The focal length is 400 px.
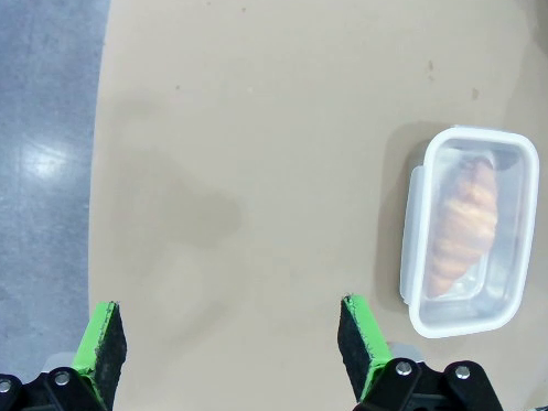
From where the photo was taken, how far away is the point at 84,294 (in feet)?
4.077

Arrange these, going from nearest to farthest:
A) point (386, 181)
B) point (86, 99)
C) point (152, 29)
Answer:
point (152, 29) → point (386, 181) → point (86, 99)

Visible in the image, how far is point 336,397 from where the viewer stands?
0.406m

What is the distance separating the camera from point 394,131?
0.373 m

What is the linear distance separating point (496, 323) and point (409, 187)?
0.178 meters

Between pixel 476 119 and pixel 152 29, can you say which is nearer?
pixel 152 29

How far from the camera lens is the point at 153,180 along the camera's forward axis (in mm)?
358

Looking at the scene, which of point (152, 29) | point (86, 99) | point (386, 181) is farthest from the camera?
point (86, 99)

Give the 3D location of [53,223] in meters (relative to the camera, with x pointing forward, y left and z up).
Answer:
(1.199, 0.735, -0.061)

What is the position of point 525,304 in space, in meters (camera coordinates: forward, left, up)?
(0.416, -0.310, -0.122)

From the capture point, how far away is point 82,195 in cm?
119.4

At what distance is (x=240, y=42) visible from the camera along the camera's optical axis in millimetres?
349

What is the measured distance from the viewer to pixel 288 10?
34.9 centimetres

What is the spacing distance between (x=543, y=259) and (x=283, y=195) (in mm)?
331

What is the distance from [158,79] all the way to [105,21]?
101.2 centimetres

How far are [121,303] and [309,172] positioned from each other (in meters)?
0.224

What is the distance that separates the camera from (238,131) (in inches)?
14.18

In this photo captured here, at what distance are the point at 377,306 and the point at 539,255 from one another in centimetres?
22.0

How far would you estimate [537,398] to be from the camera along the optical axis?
0.445 metres

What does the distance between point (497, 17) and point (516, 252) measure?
0.262m

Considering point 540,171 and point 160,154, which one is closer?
point 160,154

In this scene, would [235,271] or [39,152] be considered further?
[39,152]

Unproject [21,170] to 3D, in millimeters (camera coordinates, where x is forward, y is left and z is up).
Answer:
(1167, 853, 118)
